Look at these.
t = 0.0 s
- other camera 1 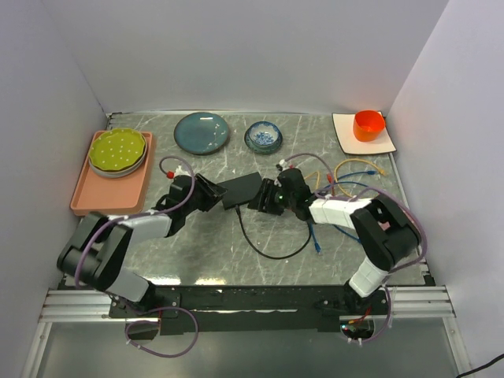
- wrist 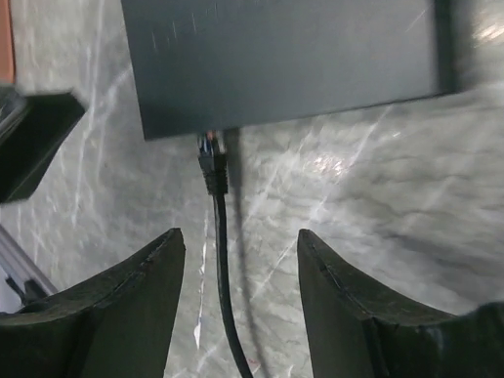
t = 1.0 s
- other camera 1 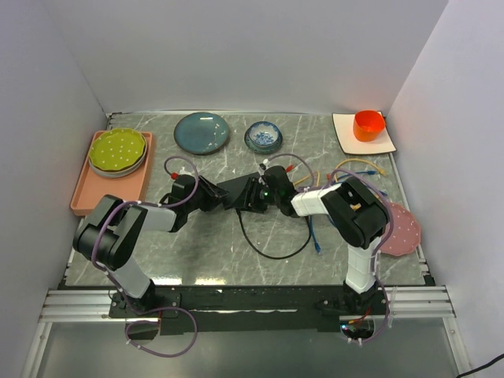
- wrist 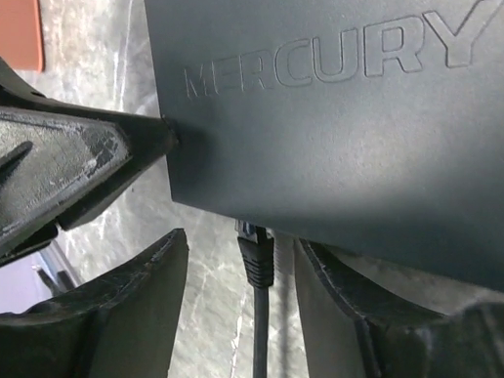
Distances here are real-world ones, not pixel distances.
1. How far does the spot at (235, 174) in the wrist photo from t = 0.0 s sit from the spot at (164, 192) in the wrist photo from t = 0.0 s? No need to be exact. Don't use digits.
seven centimetres
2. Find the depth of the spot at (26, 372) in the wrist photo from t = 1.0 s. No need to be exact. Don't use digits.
five centimetres
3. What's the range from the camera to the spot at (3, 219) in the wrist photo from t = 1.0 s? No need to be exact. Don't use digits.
fourteen centimetres
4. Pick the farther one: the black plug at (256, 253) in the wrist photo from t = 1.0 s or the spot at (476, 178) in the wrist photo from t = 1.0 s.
the black plug at (256, 253) in the wrist photo from t = 1.0 s
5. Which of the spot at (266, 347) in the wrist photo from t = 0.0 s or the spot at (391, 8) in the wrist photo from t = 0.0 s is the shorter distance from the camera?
the spot at (391, 8) in the wrist photo from t = 0.0 s
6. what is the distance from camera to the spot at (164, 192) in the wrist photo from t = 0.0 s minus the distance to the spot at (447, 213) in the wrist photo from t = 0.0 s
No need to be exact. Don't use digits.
twelve centimetres
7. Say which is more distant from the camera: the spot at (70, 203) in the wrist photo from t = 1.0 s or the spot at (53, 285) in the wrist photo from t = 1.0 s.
the spot at (53, 285) in the wrist photo from t = 1.0 s
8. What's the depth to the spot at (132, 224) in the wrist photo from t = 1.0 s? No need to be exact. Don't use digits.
twenty-nine centimetres
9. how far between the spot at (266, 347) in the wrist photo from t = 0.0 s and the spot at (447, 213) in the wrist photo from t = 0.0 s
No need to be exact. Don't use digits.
thirteen centimetres
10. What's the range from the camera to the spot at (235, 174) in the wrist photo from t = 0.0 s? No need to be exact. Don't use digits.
twenty-one centimetres
